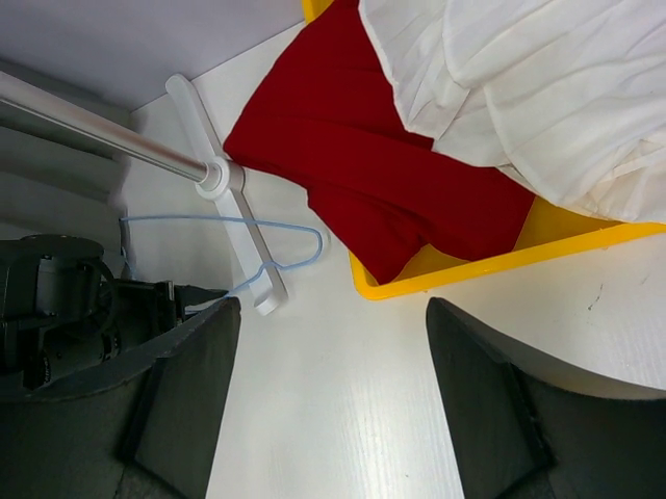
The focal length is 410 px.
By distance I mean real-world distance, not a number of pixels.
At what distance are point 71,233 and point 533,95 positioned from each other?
0.516 m

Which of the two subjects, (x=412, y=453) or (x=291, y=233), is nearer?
(x=412, y=453)

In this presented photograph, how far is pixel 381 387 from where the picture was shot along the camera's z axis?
1.287 ft

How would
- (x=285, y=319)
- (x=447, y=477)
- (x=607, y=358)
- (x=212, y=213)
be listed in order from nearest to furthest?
(x=607, y=358) < (x=447, y=477) < (x=285, y=319) < (x=212, y=213)

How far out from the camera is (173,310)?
39.0 centimetres

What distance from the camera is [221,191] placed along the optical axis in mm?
488

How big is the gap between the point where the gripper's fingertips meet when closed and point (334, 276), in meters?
0.285

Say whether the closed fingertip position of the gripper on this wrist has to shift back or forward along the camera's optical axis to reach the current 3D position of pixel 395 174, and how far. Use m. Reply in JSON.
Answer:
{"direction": "forward", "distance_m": 0.193}

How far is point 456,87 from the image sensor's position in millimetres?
295

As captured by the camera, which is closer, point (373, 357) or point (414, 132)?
point (414, 132)

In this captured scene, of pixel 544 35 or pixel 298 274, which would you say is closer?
pixel 544 35

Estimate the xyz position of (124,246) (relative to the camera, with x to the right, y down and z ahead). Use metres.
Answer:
(-0.306, -0.010, 0.583)

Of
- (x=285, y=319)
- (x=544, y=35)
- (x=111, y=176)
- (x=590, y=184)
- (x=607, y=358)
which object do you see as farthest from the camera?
(x=111, y=176)

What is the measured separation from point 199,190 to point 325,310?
8.72 inches

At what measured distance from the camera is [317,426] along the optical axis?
16.25 inches

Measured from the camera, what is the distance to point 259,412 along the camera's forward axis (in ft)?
1.457

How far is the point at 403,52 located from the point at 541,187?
160 millimetres

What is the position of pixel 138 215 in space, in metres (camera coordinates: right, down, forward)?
(-0.285, -0.055, 0.582)

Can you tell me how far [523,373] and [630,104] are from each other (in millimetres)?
258

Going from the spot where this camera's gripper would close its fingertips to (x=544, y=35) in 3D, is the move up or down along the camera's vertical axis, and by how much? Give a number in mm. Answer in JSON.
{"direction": "up", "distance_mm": 151}

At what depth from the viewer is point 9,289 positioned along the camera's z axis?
0.264m

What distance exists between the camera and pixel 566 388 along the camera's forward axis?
6.8 cm

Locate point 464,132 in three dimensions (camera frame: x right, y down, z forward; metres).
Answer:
(0.102, -0.097, 0.325)

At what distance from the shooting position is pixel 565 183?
0.290 m

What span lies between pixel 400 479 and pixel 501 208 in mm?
258

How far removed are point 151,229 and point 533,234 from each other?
0.481 m

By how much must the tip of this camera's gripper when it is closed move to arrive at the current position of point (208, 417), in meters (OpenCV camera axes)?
(-0.034, 0.026, -0.036)
